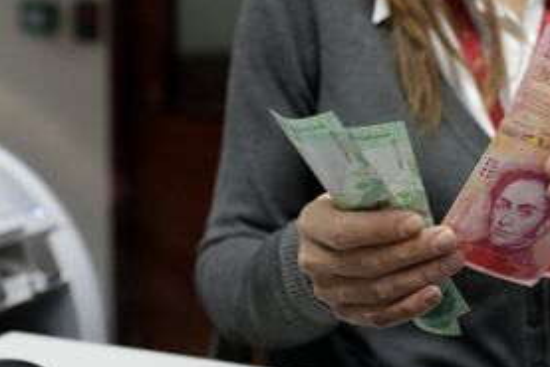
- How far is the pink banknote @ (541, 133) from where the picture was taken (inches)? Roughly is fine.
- 36 inches.
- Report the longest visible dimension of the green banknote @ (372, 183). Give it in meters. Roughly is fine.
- 0.14 meters.
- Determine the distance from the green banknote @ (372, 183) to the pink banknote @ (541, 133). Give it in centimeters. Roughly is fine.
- 10 centimeters.
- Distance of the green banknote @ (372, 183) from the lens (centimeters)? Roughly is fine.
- 92 centimeters.
